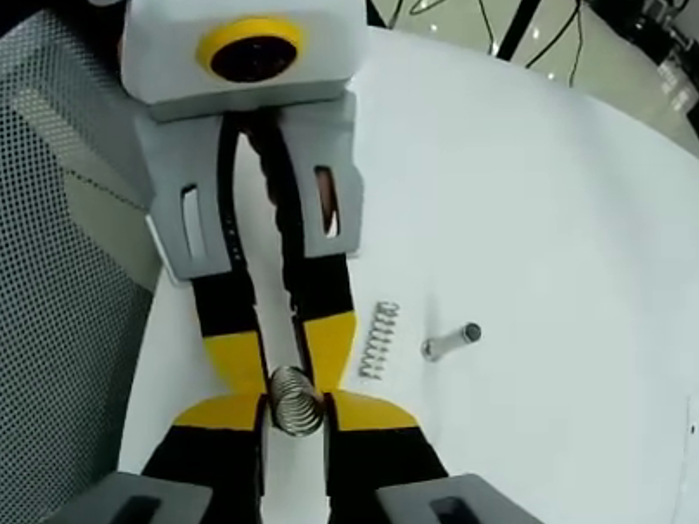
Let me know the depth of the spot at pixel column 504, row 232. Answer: Approximately 297 millimetres
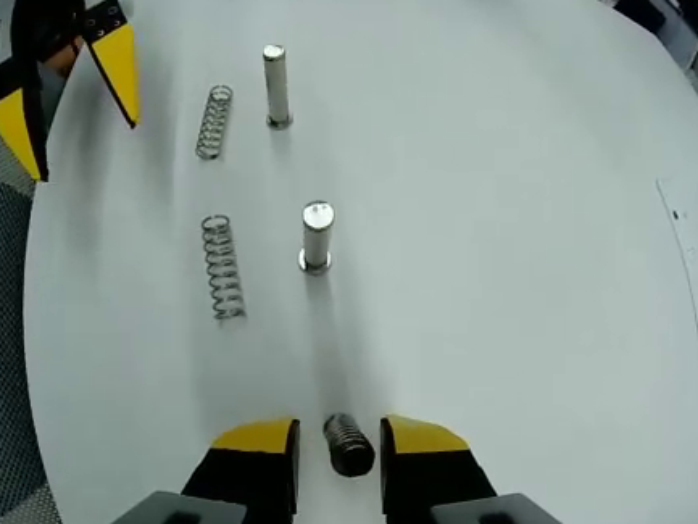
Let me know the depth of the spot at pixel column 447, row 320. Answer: Approximately 177 millimetres
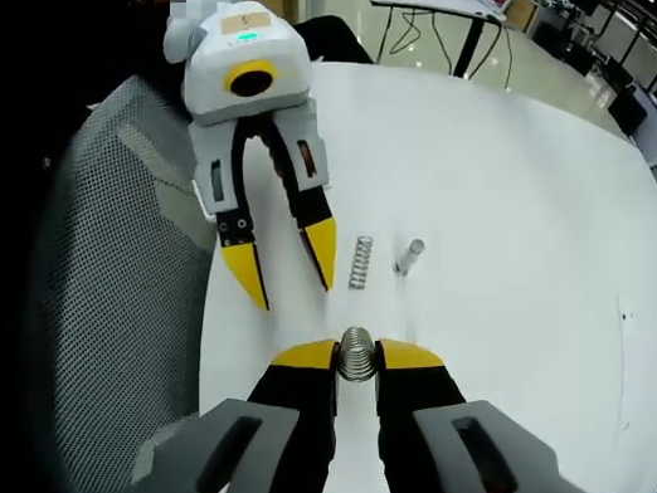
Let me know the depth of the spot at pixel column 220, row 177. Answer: Approximately 153 millimetres
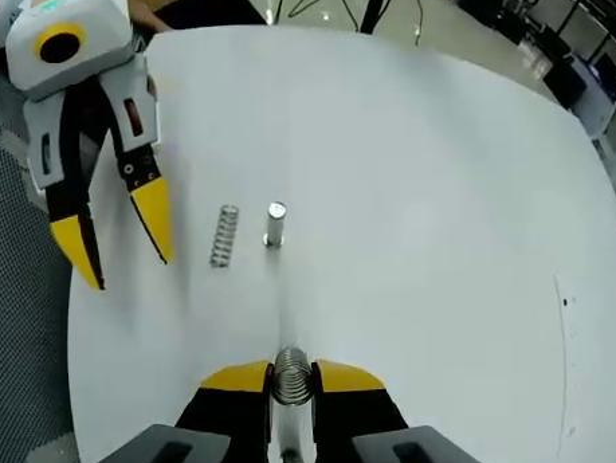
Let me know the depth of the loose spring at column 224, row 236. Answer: Approximately 227 millimetres
